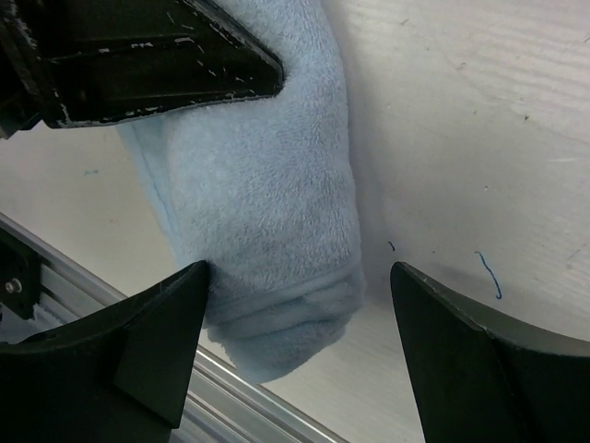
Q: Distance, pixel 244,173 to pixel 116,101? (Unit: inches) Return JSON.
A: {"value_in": 2.1}
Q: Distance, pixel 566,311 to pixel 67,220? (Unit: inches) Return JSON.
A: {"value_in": 12.8}
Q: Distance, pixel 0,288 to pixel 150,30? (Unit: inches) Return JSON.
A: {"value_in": 13.0}
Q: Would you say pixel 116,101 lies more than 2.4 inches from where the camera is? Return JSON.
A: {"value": true}
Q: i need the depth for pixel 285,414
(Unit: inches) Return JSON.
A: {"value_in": 9.2}
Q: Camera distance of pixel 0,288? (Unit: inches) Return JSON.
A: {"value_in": 13.0}
